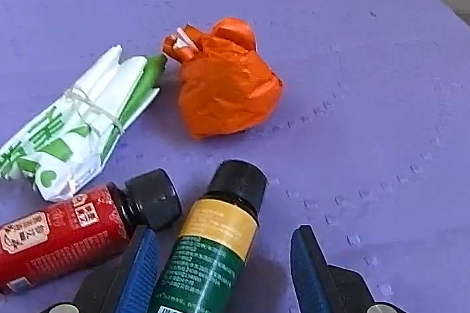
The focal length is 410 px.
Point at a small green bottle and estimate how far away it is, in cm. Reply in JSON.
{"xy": [192, 293], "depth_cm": 10.6}
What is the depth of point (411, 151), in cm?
15.7
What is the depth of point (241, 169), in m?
0.140
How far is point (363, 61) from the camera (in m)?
0.198
